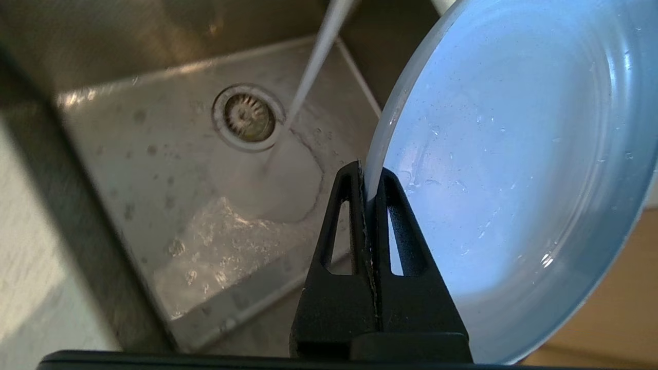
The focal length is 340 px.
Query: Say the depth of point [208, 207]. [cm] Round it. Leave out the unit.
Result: 50
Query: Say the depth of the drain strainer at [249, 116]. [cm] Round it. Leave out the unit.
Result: 56
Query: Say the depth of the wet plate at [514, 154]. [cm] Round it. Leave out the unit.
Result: 19
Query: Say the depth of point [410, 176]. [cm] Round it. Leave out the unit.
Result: 16
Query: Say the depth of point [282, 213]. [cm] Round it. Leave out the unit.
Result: 55
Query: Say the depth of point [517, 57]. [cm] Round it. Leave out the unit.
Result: 16
